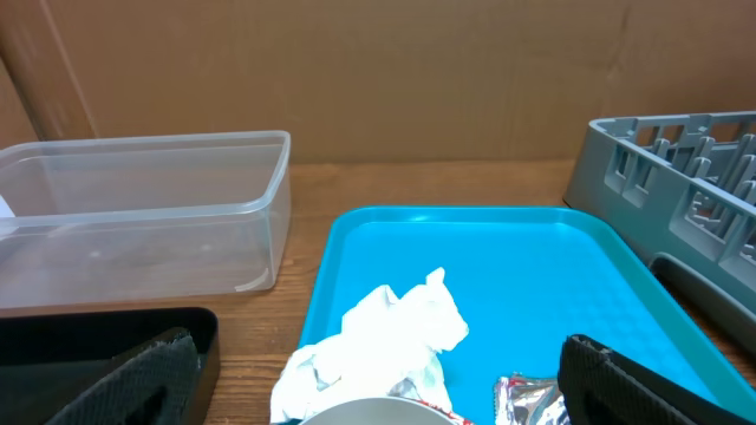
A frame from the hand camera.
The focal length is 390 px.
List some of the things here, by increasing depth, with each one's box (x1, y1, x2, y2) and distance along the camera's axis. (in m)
white crumpled tissue: [271, 268, 468, 424]; 0.245 m
silver foil wrapper: [495, 373, 571, 425]; 0.253 m
black plastic tray: [0, 308, 220, 424]; 0.290 m
clear plastic container: [0, 131, 291, 308]; 0.296 m
gray dish rack: [565, 112, 756, 353]; 0.333 m
blue plastic tray: [300, 207, 756, 425]; 0.363 m

